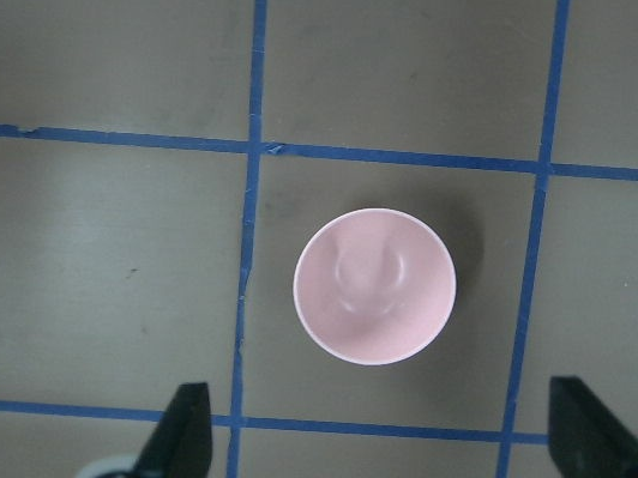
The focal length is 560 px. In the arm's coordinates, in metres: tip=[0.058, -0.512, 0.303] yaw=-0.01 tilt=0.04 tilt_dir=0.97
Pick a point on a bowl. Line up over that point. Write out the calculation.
Bowl: at (373, 289)
Where the gripper would land: (344, 237)
Offset right in the picture ≈ 0.023 m
Offset up in the picture ≈ -0.045 m
Picture right, in the arm's axes = (cos(yaw), sin(yaw)) = (cos(-0.01), sin(-0.01)) = (1.000, -0.010)
Picture up, in the arm's axes = (-sin(yaw), cos(yaw)) = (0.010, 1.000)
Move = offset right · picture right + offset up · picture up = 0.023 · (1.000, -0.010) + (-0.045) · (0.010, 1.000) = (0.023, -0.045) m
New position = tip + move = (0.058, -0.512) + (0.023, -0.045) = (0.081, -0.557) m
Length of the move = √(0.023² + (-0.045)²) = 0.051 m
Lined up to begin with (within 0.02 m)? 0.051 ≥ 0.02, so no
